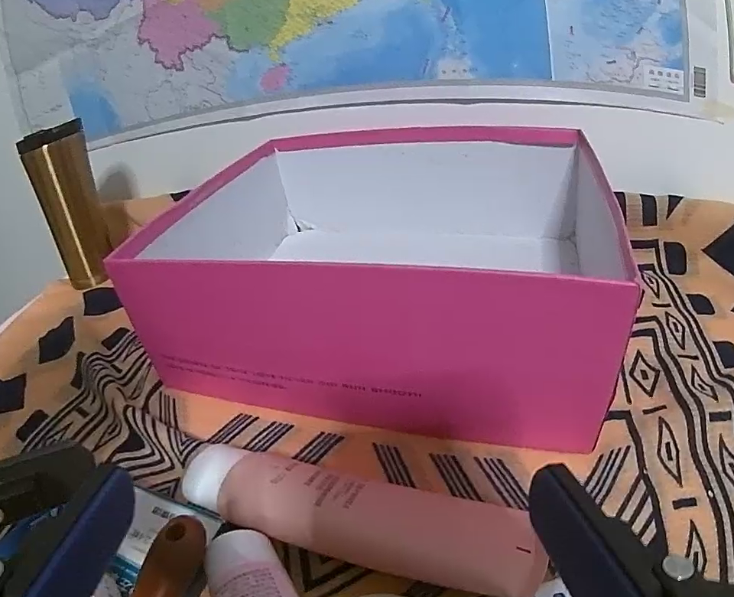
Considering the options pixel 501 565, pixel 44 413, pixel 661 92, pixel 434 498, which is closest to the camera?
pixel 501 565

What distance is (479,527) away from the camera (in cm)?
17.4

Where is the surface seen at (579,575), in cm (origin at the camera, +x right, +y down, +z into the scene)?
(4.5, 5.5, 7.7)

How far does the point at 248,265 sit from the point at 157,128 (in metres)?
0.42

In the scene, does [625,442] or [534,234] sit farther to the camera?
[534,234]

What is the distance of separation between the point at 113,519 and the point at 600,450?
22.8 centimetres

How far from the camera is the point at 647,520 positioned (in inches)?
6.97

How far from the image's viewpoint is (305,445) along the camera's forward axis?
0.834 feet

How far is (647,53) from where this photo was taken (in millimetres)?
317

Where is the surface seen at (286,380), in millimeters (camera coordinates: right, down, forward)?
(-45, 46, 259)

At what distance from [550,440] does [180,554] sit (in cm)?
18.5

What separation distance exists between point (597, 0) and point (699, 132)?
0.15 m

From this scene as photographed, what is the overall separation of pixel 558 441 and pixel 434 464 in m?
0.07

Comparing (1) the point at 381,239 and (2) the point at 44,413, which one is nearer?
(2) the point at 44,413

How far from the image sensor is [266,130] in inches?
19.16

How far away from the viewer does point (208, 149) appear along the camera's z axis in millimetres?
522

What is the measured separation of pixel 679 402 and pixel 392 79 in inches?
14.20

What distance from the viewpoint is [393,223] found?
45.0 cm

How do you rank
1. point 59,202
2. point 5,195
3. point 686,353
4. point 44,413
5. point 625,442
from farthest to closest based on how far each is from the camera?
point 5,195
point 59,202
point 44,413
point 686,353
point 625,442

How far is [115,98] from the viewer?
0.52 m

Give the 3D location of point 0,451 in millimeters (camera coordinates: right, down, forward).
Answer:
(-272, 110, 258)

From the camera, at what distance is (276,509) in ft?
0.60

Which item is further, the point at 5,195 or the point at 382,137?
the point at 5,195
